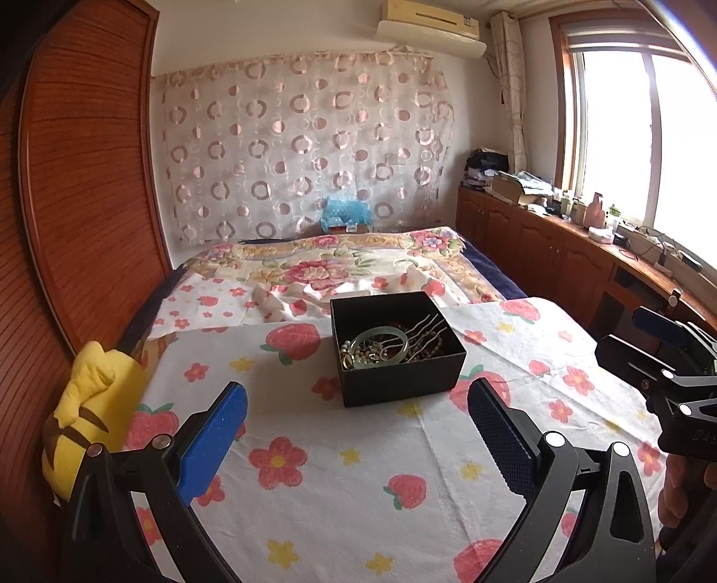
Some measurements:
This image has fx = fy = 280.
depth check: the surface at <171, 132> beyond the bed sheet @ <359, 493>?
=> Yes
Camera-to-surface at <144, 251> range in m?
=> 0.88 m
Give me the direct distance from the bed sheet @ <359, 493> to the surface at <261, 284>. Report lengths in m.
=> 0.95 m
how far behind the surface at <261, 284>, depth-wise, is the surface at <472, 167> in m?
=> 0.90 m
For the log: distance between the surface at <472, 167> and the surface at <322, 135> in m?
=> 1.22 m
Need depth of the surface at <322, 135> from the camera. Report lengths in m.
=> 1.72 m
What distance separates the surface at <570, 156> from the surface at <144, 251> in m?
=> 2.58 m
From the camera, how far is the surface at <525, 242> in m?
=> 1.47 m
